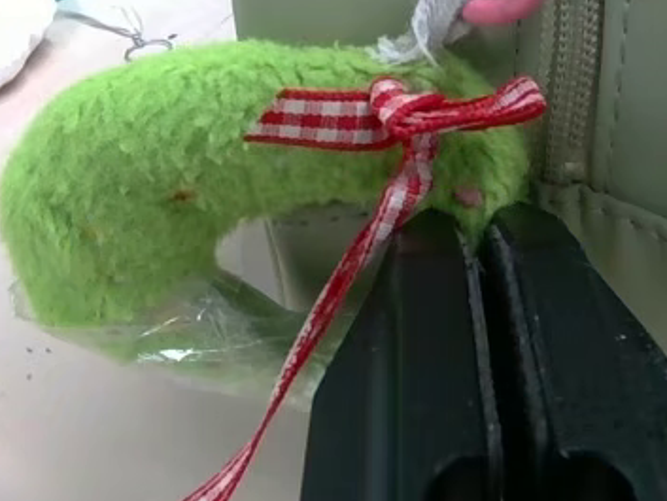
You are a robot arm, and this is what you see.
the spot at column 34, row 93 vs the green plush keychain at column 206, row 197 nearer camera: The green plush keychain at column 206, row 197
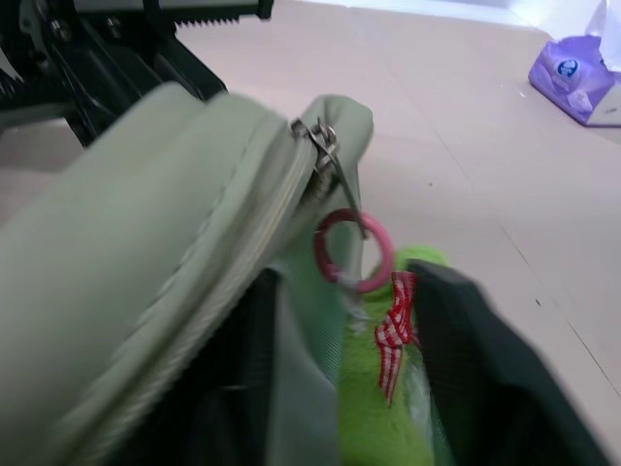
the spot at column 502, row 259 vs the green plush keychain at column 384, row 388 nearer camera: The green plush keychain at column 384, row 388
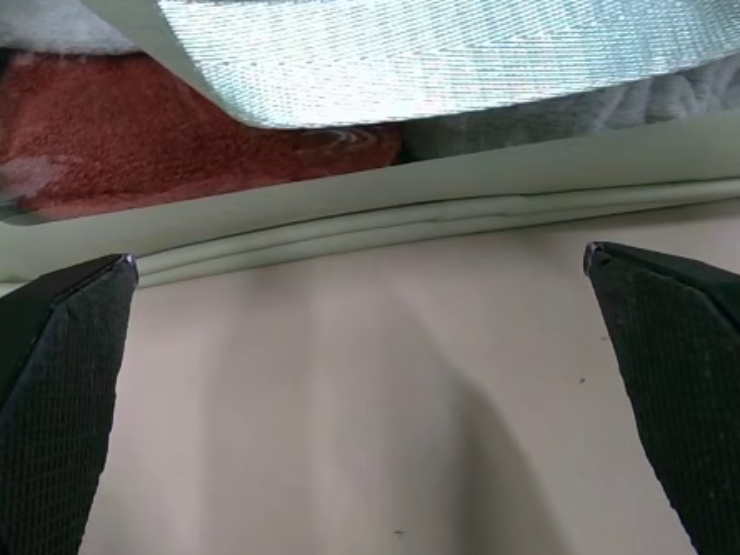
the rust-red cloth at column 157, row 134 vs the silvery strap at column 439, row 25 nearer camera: The silvery strap
